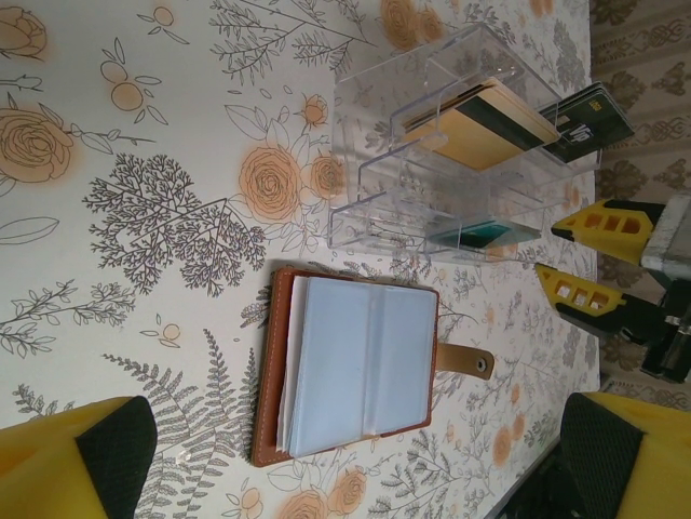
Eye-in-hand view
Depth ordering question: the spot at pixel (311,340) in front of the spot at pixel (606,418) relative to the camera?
no
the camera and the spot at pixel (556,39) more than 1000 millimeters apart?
no
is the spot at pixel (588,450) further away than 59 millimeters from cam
yes
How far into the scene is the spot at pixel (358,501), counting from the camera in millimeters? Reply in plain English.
From the viewpoint of this photo, the spot at pixel (358,501) is 275 millimeters away.
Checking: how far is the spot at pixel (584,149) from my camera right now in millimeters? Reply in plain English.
The range from the camera to the spot at pixel (584,149) is 322 millimeters.
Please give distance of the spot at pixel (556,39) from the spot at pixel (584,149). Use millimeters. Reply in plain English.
A string stretched from the spot at pixel (556,39) to the spot at pixel (584,149) would measure 299 millimeters.
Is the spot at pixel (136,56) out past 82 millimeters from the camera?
yes
